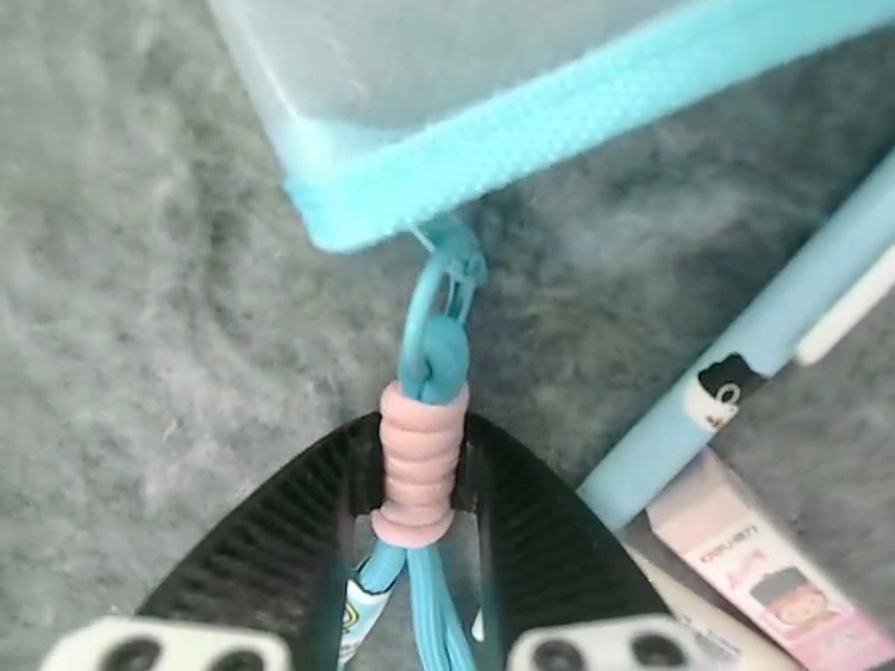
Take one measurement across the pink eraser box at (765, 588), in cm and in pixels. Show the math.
Real size ≈ 1.7 cm
Endpoints: (742, 612), (803, 550)
Size in the image = √((803 − 742)² + (612 − 550)²) = 87 px
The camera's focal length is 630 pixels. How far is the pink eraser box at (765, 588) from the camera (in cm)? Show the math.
Depth = focal length × real size ÷ size in the image = 630 × 1.7 ÷ 87 = 12.3 cm
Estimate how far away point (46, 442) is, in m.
0.122
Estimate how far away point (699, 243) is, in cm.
10.4
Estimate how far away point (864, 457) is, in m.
0.122
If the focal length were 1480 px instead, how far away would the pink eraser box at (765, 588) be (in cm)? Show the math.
Depth = focal length × real size ÷ size in the image = 1480 × 1.7 ÷ 87 = 28.9 cm
